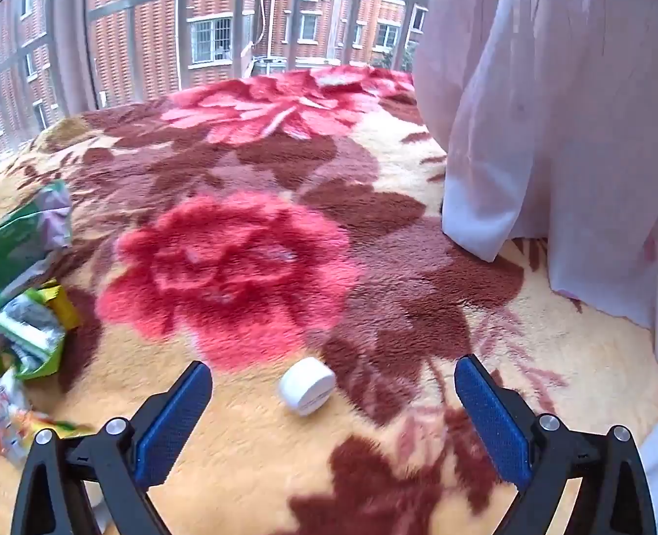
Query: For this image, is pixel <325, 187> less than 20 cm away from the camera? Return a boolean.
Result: False
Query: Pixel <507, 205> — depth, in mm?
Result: About 235 mm.
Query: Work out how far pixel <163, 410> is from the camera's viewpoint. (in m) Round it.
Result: About 0.07 m.
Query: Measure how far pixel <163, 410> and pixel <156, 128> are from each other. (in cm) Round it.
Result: About 42 cm.
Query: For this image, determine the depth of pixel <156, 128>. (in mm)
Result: About 349 mm.
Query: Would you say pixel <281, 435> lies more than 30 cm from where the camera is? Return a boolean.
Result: False
